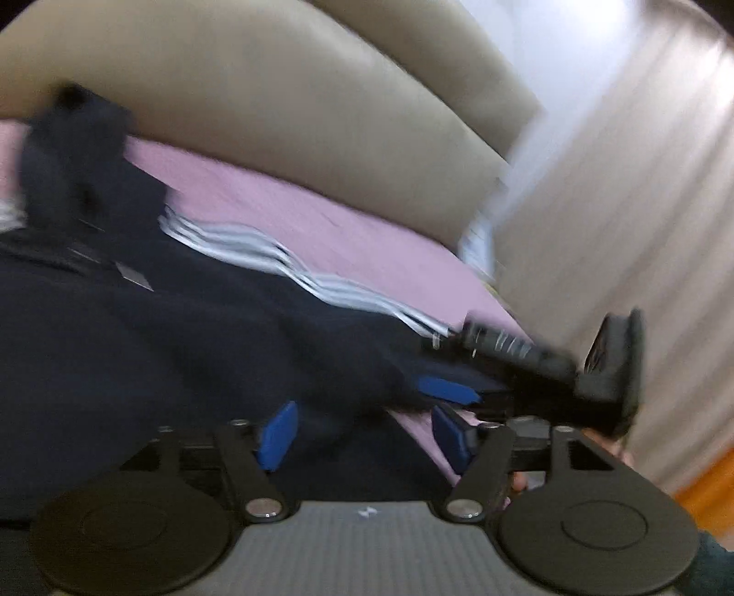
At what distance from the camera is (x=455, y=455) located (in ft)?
0.319

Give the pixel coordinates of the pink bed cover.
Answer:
(330, 220)

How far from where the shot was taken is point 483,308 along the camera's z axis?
0.721 m

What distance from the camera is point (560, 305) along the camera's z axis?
1.160m

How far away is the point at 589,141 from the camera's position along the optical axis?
1.097m

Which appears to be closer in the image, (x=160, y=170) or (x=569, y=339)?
(x=160, y=170)

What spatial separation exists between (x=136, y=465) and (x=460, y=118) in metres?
0.927

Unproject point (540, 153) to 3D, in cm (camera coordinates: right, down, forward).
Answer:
(79.9, -79.5, 128.1)

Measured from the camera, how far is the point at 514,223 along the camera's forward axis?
4.465ft

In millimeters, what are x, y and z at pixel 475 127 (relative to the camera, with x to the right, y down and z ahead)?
(292, -534, 775)

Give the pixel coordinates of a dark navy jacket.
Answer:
[192,348]

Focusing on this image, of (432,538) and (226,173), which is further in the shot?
(226,173)

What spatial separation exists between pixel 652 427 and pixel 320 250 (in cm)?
117.1

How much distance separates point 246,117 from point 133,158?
190mm

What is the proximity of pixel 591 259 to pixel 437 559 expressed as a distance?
1364 millimetres

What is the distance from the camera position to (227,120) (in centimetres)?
43.8

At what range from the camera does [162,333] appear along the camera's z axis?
0.540ft

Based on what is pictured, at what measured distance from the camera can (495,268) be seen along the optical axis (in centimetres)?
140.8

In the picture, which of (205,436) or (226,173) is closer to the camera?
(205,436)
